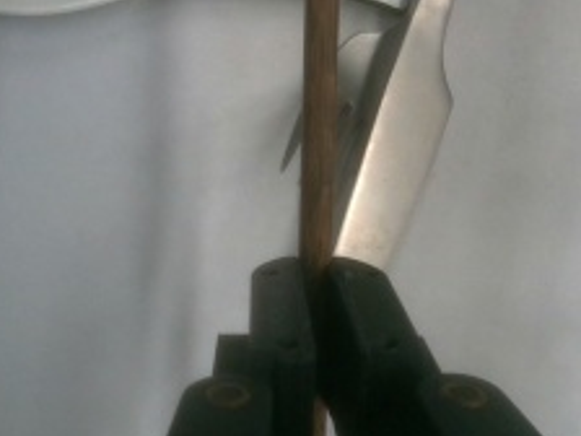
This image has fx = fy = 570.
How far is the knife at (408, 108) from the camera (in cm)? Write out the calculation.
True span ~ 1.9 cm
Endpoints: (383, 100), (447, 121)
Span in the image = sqrt((447 - 383)**2 + (121 - 100)**2) = 67 px
Depth = focal length * true span / span in the image = 570 * 1.9 / 67 = 16.2 cm
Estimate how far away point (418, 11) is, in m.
0.16
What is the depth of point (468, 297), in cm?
18.4
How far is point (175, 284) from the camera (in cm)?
15.8
